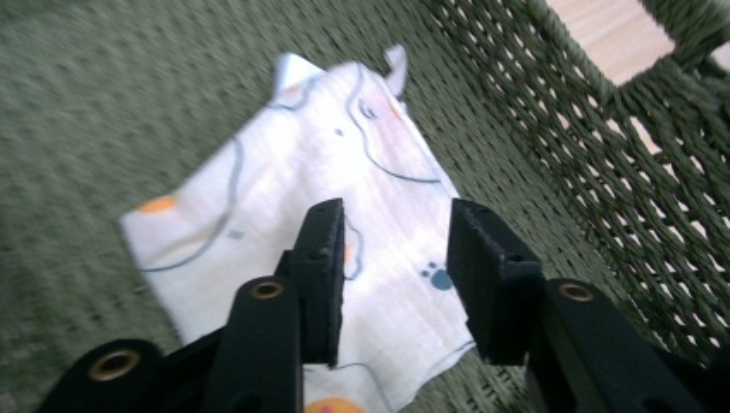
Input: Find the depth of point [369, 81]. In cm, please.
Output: Approximately 19.2 centimeters.
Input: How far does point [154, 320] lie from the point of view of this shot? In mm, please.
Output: Approximately 174 millimeters.
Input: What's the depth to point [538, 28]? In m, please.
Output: Approximately 0.168 meters.
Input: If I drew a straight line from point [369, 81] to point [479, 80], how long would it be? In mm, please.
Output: Approximately 72 millimeters.
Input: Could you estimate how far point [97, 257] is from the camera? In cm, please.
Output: Approximately 17.7 centimeters.
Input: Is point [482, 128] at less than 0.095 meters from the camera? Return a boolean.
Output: False
